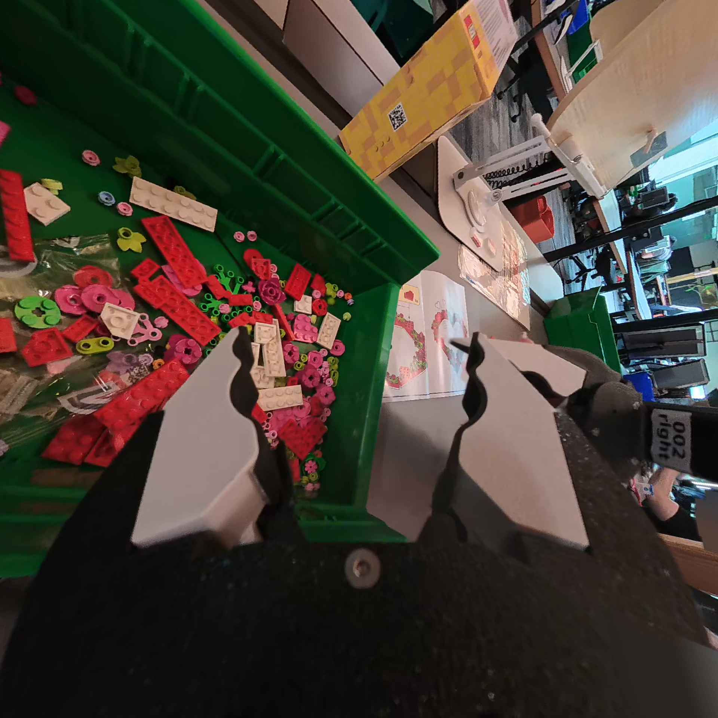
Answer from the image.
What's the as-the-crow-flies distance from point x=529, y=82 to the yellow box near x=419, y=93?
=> About 66.7 inches
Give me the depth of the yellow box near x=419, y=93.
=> About 10.3 inches
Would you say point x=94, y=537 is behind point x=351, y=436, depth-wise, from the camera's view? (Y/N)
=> N
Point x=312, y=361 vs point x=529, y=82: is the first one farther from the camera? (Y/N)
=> N
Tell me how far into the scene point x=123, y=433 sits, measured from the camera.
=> About 6.5 inches
